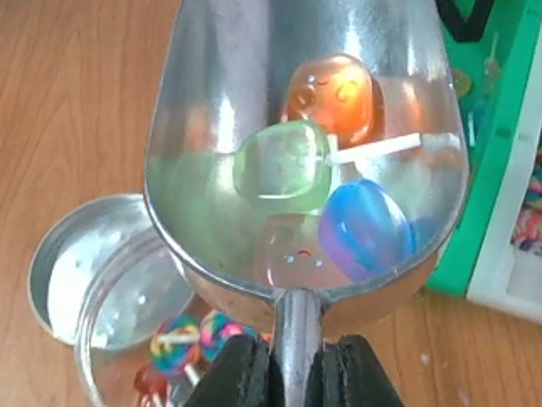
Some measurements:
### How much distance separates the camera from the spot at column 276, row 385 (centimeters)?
8.5 centimeters

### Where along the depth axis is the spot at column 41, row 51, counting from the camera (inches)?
17.5 inches

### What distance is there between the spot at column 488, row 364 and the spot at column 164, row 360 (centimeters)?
14.9 centimeters

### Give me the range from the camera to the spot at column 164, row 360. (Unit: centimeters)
29.5 centimeters

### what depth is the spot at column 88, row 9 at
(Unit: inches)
18.4 inches

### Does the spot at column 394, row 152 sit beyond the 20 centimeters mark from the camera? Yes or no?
no

